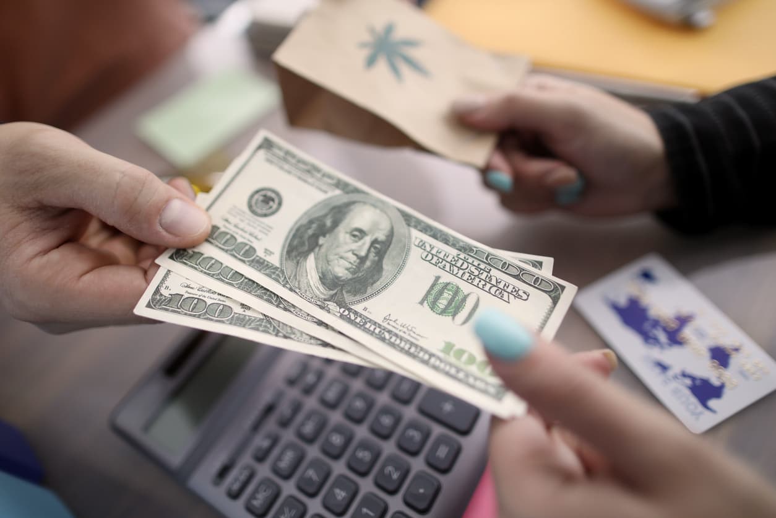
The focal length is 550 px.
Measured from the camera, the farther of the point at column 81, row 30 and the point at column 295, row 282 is the point at column 81, row 30.
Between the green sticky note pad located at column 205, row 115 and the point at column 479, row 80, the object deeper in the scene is the green sticky note pad located at column 205, row 115.
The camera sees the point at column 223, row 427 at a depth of eighteen centimetres.
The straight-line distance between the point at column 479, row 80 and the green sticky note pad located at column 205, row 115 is fourteen centimetres.
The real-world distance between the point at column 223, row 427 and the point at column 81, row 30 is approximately twenty-five centimetres.
